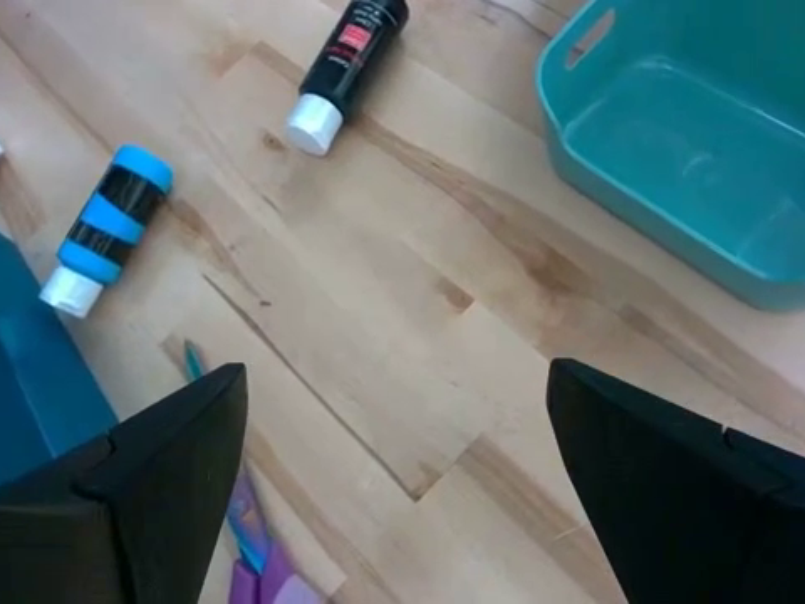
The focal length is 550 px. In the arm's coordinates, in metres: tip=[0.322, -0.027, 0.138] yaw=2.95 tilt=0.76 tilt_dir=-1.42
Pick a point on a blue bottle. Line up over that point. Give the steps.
Blue bottle: at (104, 227)
Going straight down, the gripper lands at: (482, 448)
Offset right in the image ≈ -0.191 m
Offset up in the image ≈ 0.117 m
Image right, in the arm's axes = (cos(yaw), sin(yaw)) = (cos(2.95), sin(2.95)) = (-0.982, 0.190)
Image up, in the arm's axes = (-sin(yaw), cos(yaw)) = (-0.190, -0.982)
Move = offset right · image right + offset up · image up = -0.191 · (-0.982, 0.190) + 0.117 · (-0.190, -0.982) = (0.165, -0.151) m
Target = tip + move = (0.322, -0.027) + (0.165, -0.151) = (0.487, -0.178) m
Distance to move = √(0.165² + (-0.151)²) = 0.224 m
Lined up before the move (within 0.02 m)? 0.224 ≥ 0.02, so no
